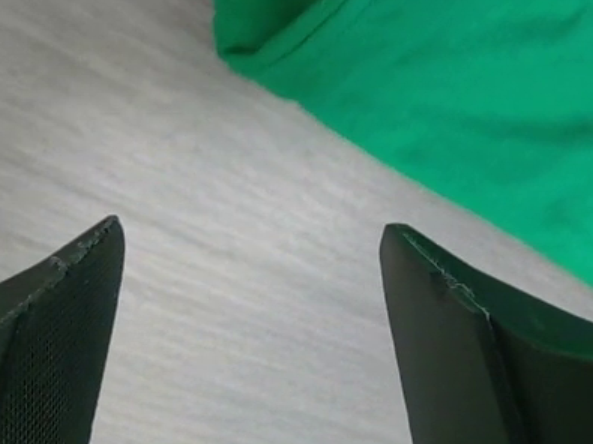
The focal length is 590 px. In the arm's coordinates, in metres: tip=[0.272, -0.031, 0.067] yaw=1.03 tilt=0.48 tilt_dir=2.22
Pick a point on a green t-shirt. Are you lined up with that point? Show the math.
Green t-shirt: pixel (506, 6)
Where the gripper would land: (226, 149)
Gap right in the image ≈ 0.093 m
Gap up in the image ≈ 0.045 m
Image right, in the arm's axes = (cos(yaw), sin(yaw)) = (cos(1.03), sin(1.03)) = (0.515, 0.857)
Image up, in the arm's axes = (-sin(yaw), cos(yaw)) = (-0.857, 0.515)
Move = gap right × image right + gap up × image up = 0.093 × (0.515, 0.857) + 0.045 × (-0.857, 0.515) = (0.009, 0.103) m
Goal = tip + move = (0.272, -0.031) + (0.009, 0.103) = (0.281, 0.072) m
Distance to move = √(0.009² + 0.103²) = 0.103 m
Lined up (within 0.02 m)? 0.103 ≥ 0.02, so no
